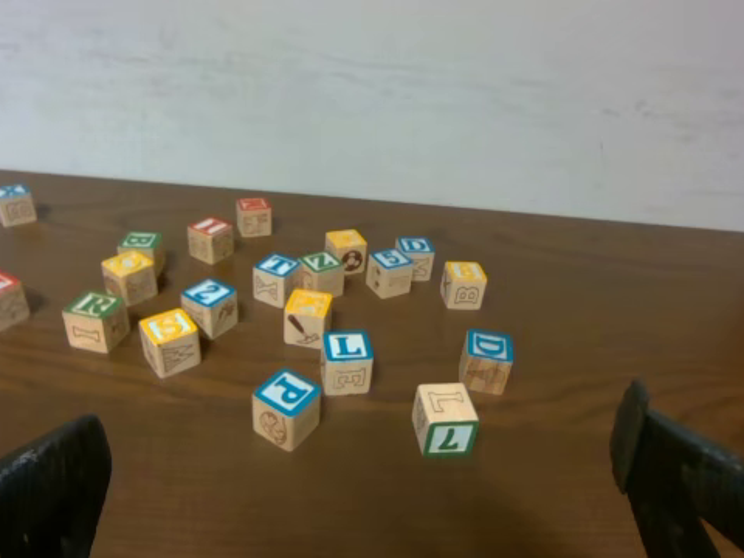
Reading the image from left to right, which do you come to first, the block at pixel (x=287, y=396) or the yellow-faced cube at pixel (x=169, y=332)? the yellow-faced cube
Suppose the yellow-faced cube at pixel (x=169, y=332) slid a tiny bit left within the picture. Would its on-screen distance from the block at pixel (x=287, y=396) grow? yes
